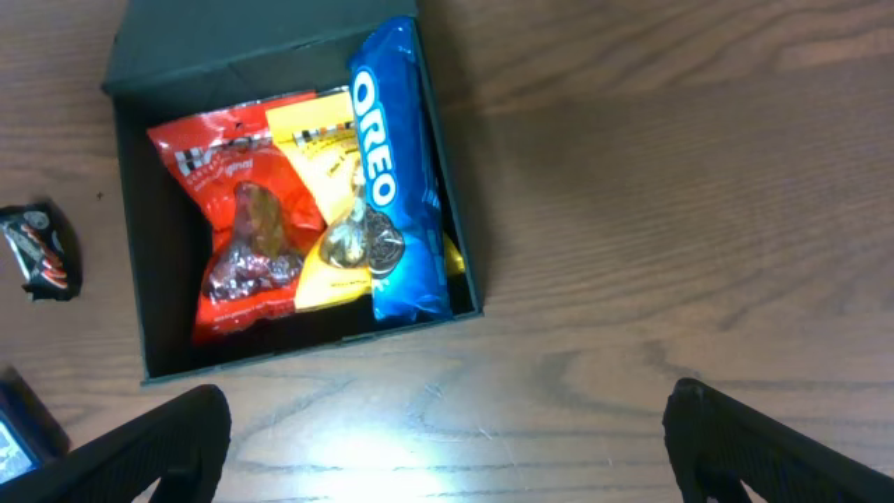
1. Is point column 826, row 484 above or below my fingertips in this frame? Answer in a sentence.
In the frame, point column 826, row 484 is below the fingertips.
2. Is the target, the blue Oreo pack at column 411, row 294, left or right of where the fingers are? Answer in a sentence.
Compared with the jaws, the blue Oreo pack at column 411, row 294 is off to the left.
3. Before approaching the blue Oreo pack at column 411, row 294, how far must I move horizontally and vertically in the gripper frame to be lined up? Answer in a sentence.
The alignment correction needed for the blue Oreo pack at column 411, row 294 in the tool frame is 0.018 m to the left and 0.051 m down.
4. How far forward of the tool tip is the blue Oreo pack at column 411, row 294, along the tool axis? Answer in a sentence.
Projected onto the approach axis, the distance from the fingertips to the blue Oreo pack at column 411, row 294 comes to 0.138 m.
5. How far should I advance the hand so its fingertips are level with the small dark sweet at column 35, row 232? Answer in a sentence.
Along where the gripper points, the separation between its tips and the small dark sweet at column 35, row 232 is 0.235 m.
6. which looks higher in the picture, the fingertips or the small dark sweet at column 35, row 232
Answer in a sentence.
In the picture, the small dark sweet at column 35, row 232 appears higher than the fingertips.
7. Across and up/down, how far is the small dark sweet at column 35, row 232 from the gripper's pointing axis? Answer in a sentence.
To center the small dark sweet at column 35, row 232 on the tool axis, the gripper moves 0.305 m to the left and 0.056 m down.
